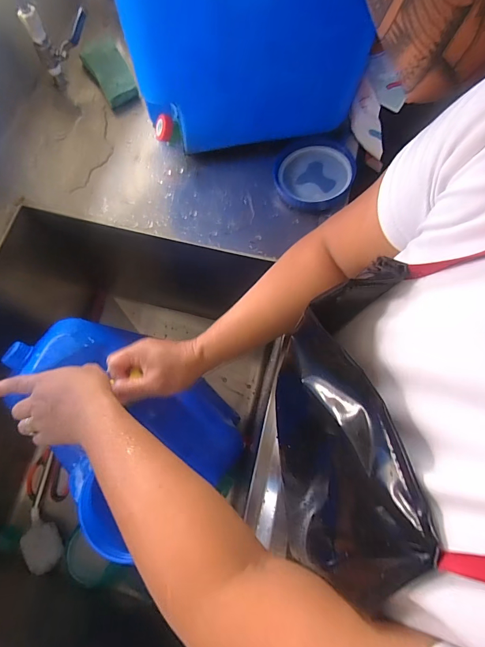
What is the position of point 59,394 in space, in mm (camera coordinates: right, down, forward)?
(-194, 73, 380)

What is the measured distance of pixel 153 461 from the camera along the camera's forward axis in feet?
1.027

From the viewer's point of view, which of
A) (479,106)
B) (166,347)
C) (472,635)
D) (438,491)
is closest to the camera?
(472,635)

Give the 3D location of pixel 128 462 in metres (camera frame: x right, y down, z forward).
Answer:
(-0.096, 0.114, 0.305)

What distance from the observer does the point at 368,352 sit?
9.47 inches

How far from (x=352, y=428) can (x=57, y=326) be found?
435 mm

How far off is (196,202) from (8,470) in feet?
2.577

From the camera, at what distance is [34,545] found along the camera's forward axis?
27.99 inches

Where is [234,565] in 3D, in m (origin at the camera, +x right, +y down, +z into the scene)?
(-0.007, 0.155, 0.247)

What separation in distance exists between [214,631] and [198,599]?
19 millimetres

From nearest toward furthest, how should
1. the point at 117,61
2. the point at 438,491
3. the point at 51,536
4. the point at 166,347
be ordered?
the point at 438,491 → the point at 166,347 → the point at 117,61 → the point at 51,536

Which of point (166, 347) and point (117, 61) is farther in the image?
point (117, 61)

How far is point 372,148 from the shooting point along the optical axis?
601 mm

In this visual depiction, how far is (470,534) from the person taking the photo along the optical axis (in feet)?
0.557

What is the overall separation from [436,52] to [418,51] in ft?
0.049

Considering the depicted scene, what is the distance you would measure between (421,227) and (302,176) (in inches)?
15.06

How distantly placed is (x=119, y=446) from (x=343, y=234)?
290 mm

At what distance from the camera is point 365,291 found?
0.255 meters

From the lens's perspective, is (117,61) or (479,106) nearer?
(479,106)

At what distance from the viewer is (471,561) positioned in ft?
0.536

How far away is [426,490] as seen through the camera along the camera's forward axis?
19.0 cm

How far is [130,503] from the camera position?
11.19 inches

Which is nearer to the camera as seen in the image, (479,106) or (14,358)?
(479,106)
